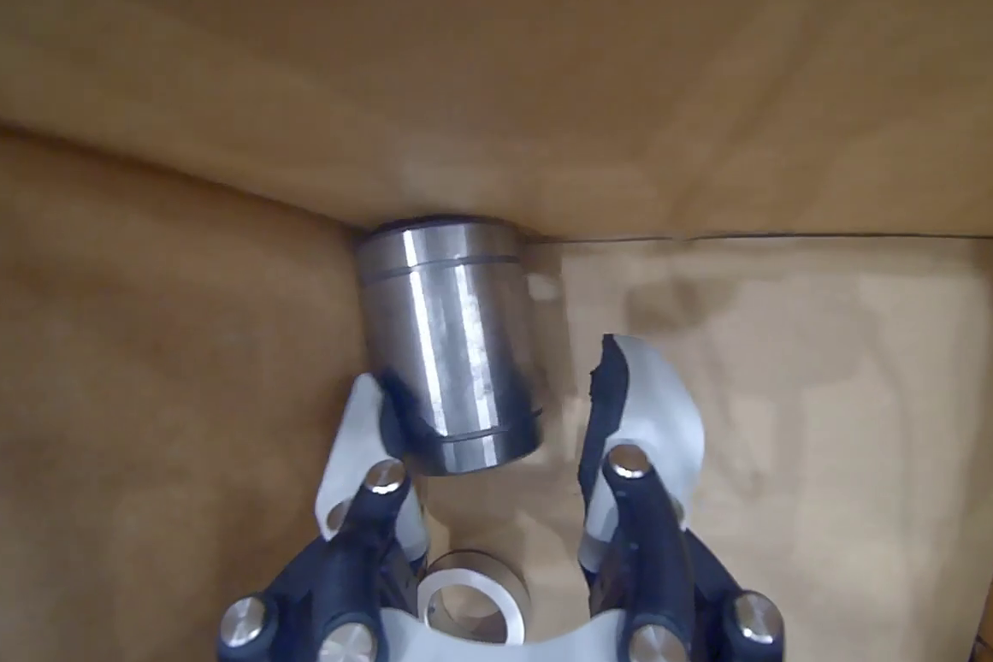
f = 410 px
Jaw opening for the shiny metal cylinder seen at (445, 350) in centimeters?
4.7 centimetres

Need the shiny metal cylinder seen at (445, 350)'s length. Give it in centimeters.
6.7 centimetres

